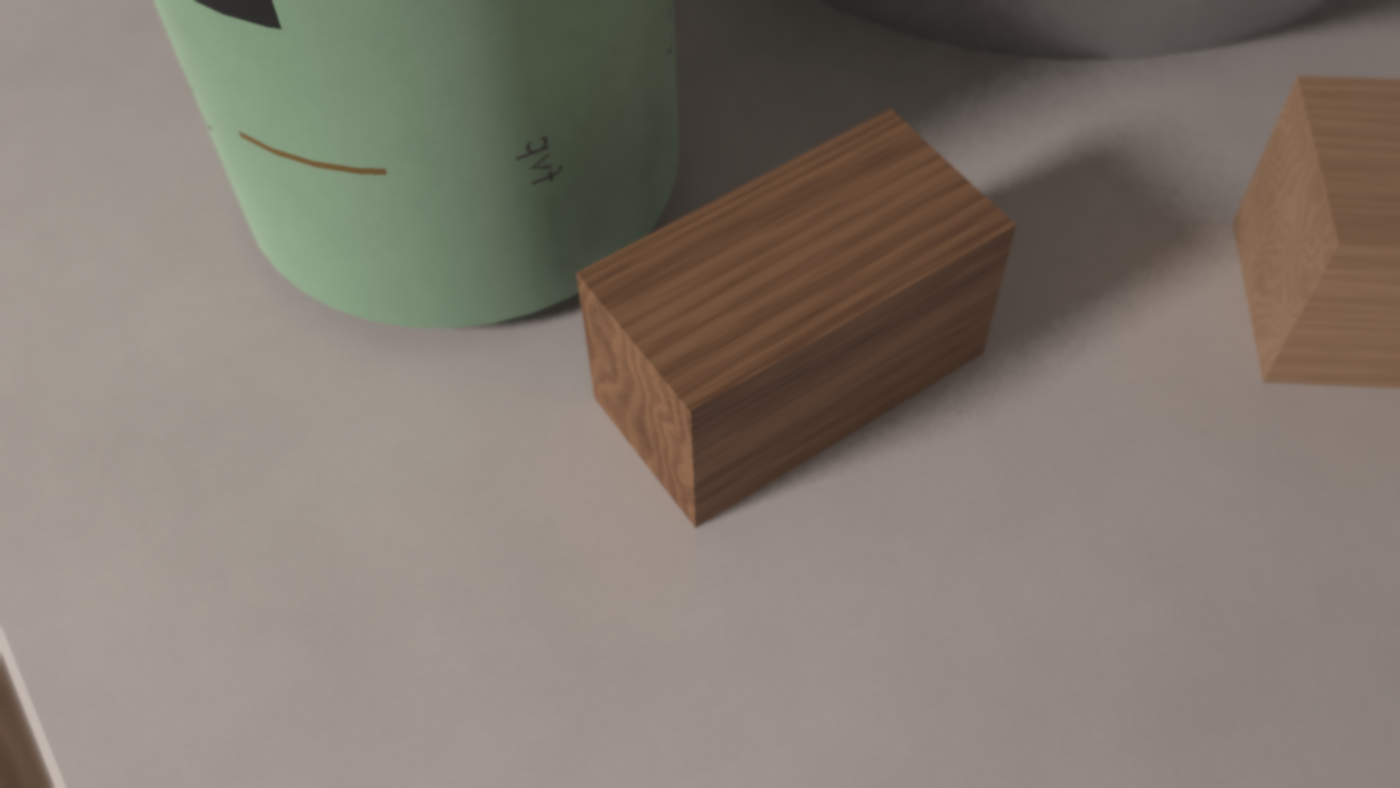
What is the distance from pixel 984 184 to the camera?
28.5 centimetres

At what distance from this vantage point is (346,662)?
228 millimetres

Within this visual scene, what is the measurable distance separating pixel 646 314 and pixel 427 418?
55 mm

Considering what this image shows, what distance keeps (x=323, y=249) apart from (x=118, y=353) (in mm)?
50

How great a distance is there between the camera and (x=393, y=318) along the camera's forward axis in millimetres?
258

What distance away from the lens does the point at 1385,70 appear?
11.88 inches

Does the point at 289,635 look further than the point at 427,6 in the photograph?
Yes

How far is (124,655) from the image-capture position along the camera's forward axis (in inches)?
9.05

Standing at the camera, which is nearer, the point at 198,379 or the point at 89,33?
the point at 198,379

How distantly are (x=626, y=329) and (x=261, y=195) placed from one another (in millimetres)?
73

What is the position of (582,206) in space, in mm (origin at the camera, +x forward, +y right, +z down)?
(247, -21, -33)

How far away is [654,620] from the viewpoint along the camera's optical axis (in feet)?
0.760

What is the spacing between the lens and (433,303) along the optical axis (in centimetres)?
25.3

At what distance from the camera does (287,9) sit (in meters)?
0.199

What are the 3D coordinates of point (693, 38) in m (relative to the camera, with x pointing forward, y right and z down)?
(0.311, -0.001, -0.079)

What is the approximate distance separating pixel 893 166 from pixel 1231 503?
8.3 centimetres

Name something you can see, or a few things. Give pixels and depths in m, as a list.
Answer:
- block (792,311): 0.222 m

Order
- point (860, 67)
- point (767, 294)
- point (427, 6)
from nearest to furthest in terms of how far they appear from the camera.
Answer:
1. point (427, 6)
2. point (767, 294)
3. point (860, 67)
